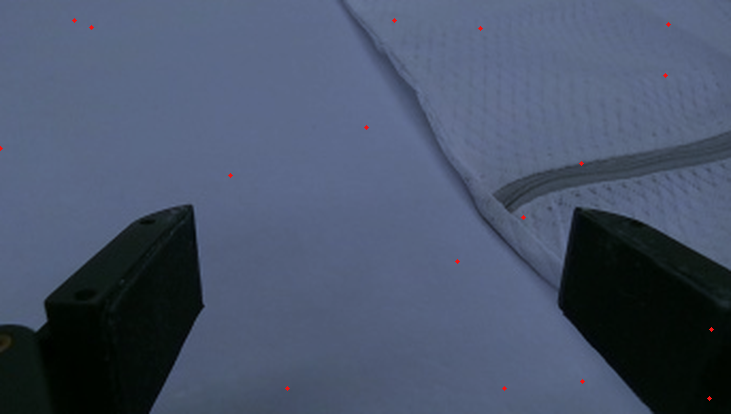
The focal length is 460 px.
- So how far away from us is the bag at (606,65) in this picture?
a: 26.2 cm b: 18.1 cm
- a
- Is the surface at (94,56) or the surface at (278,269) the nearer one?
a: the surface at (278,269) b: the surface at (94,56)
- a
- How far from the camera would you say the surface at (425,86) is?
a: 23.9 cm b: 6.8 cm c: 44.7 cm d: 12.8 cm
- a
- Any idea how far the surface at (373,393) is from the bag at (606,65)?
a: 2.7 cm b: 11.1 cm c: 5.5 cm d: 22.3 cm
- d
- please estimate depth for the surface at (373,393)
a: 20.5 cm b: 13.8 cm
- b
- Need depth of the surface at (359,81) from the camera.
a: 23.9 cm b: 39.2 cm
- a
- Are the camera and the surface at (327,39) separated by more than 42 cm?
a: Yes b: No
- b
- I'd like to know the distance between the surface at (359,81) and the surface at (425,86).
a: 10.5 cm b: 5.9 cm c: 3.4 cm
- c
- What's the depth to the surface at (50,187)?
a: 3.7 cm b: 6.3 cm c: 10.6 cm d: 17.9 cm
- d
